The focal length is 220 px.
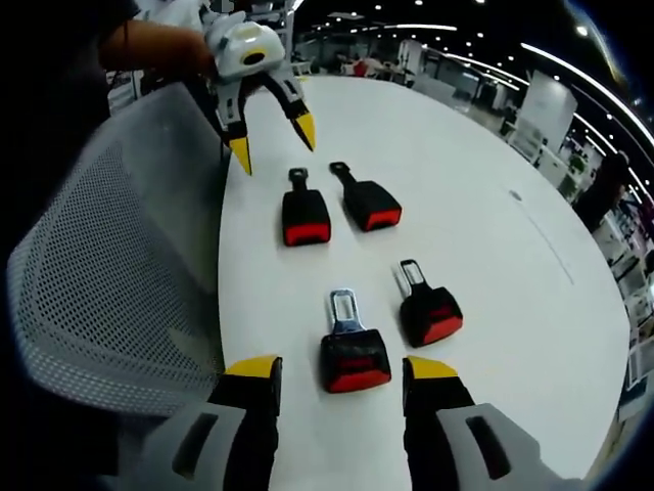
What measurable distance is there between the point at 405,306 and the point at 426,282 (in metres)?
0.04

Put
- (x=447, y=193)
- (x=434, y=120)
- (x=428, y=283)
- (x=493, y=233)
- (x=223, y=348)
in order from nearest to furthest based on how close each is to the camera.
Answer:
(x=223, y=348)
(x=428, y=283)
(x=493, y=233)
(x=447, y=193)
(x=434, y=120)

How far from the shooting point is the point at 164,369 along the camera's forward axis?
10.4 centimetres

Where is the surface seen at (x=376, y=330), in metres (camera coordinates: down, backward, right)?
(0.063, -0.168, 0.035)

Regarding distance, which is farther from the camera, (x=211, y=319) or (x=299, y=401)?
(x=211, y=319)

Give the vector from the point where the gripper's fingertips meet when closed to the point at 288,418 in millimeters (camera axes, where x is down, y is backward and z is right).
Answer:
(71, -9, -40)

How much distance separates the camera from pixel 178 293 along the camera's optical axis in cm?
16.5

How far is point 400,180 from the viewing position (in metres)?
0.34

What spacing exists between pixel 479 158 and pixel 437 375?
26.28 inches

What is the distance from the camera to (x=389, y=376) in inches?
5.78

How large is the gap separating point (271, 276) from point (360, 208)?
126 millimetres

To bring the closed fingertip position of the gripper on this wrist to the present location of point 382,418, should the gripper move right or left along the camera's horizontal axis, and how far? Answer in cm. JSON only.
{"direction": "right", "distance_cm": 3.7}

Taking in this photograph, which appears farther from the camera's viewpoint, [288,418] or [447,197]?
[447,197]

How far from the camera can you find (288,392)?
0.15 m

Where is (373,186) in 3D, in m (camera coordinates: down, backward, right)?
(-0.087, -0.272, 0.053)

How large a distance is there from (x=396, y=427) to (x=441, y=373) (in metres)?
0.11

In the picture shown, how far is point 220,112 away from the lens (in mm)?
193

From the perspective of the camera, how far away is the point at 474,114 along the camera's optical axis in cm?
327.4

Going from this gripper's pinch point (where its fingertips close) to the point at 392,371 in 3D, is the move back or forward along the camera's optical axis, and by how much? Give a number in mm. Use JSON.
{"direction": "forward", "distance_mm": 40}

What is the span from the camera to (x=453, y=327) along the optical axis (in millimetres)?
170

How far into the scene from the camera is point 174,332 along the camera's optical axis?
0.14 meters

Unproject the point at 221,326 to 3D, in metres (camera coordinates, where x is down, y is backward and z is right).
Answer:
(0.068, -0.175, -0.104)

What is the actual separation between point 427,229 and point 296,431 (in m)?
0.28

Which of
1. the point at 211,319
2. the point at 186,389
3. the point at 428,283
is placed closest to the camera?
the point at 186,389

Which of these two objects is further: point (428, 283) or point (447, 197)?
point (447, 197)

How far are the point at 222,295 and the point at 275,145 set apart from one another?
319 millimetres

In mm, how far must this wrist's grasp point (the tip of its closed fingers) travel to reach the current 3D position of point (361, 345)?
36
